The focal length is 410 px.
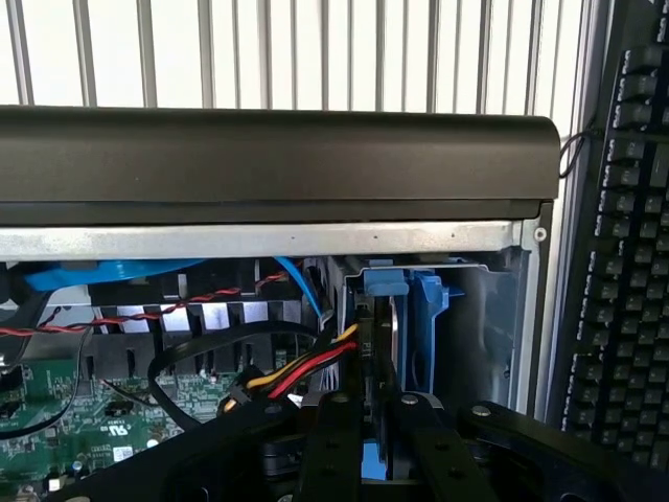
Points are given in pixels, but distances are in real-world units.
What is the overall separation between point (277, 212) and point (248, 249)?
1.6 cm

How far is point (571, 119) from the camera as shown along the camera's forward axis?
1.070 ft

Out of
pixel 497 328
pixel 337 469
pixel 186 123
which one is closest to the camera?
pixel 337 469

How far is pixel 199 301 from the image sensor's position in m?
0.208

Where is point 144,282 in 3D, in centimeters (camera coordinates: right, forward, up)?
(-9.6, 20.7, -1.4)

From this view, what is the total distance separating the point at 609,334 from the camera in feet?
1.074

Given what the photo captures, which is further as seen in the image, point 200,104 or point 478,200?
point 200,104

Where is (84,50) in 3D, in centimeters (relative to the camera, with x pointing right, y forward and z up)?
(-17.0, 27.6, 13.9)

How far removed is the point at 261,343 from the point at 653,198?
1.000 feet

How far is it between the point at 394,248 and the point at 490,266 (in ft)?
0.157

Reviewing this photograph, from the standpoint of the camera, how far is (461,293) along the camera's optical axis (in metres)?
0.200

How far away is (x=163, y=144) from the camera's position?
0.129 m

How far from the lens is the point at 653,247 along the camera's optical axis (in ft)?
1.038

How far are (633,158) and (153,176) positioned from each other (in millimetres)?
327

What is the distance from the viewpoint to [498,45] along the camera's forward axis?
1.012 ft

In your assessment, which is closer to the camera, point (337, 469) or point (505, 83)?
point (337, 469)

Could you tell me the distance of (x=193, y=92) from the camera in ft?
0.950

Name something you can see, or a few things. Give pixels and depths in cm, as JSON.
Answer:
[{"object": "black keyboard", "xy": [628, 261], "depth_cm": 31.7}, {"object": "disk", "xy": [391, 345], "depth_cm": 17.8}]
